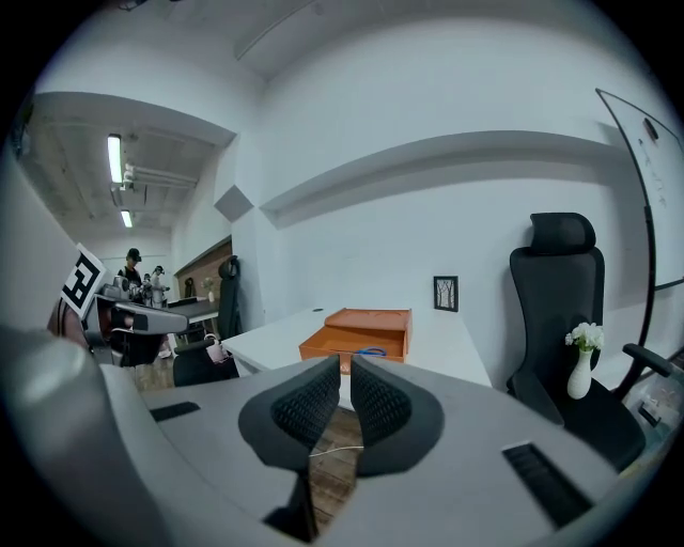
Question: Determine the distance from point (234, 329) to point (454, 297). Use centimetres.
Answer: Close to 169.3 cm.

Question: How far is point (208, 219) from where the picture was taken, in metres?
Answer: 2.160 m.

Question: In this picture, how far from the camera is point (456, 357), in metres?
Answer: Roughly 0.399 m.

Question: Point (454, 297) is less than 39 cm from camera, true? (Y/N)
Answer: N

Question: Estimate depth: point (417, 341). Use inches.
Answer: Roughly 21.8 in.

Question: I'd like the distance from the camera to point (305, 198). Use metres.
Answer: The camera is 1.300 m from point (305, 198).

